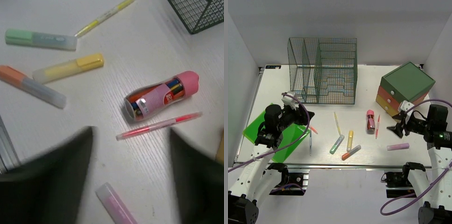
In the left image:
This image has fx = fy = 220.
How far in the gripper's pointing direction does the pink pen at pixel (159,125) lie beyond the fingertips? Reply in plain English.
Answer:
The forward distance from the fingertips along the approach axis to the pink pen at pixel (159,125) is 0.129 metres.
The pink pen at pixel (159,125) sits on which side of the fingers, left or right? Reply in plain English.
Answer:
To bring the tool in line with the pink pen at pixel (159,125), nudge it right.
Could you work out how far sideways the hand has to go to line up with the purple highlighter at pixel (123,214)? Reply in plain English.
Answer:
The horizontal offset in the image from the tool tip to the purple highlighter at pixel (123,214) is 0.018 metres left.
